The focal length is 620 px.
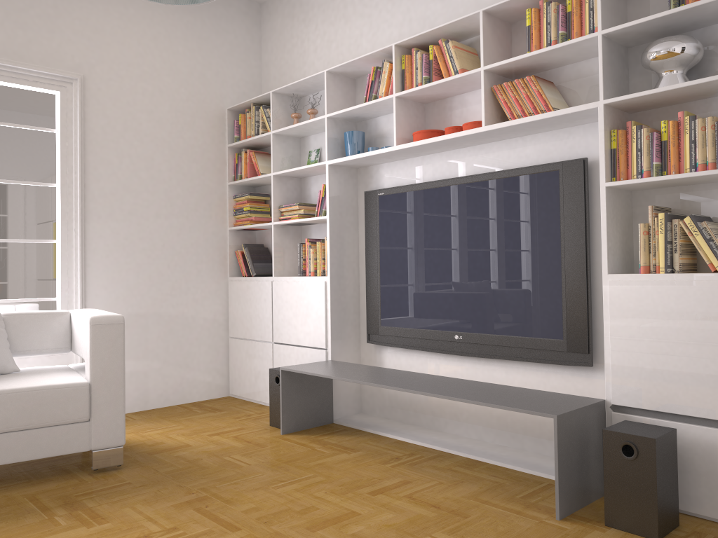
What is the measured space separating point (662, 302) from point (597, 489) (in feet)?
2.94

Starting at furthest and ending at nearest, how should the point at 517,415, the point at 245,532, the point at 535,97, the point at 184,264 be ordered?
the point at 184,264 → the point at 517,415 → the point at 535,97 → the point at 245,532

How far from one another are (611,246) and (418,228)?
1.36 meters

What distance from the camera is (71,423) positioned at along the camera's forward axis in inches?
127

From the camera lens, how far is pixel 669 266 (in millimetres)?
2731

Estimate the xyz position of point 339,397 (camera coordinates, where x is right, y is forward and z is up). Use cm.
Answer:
(-14, 438, -100)

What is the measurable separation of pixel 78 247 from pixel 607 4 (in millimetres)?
3720

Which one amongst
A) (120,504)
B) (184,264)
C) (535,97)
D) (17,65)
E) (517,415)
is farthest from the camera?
(184,264)

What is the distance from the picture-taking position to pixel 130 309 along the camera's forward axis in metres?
4.75

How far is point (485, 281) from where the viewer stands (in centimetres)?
363

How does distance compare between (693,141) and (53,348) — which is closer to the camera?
(693,141)

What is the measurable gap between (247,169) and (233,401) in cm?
193

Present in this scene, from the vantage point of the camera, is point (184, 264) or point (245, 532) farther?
point (184, 264)

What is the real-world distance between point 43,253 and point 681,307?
4.01m

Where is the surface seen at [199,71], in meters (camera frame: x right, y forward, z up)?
(-1.34, 5.21, 1.55)

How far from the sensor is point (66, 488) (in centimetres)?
307

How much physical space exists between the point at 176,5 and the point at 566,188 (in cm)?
211

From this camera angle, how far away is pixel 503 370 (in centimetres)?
363

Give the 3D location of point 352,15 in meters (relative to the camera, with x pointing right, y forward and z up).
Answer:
(-0.05, 4.75, 1.84)

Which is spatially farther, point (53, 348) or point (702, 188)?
point (53, 348)

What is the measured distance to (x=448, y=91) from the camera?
380cm

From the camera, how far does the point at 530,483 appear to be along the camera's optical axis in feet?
9.95

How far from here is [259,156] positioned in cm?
517
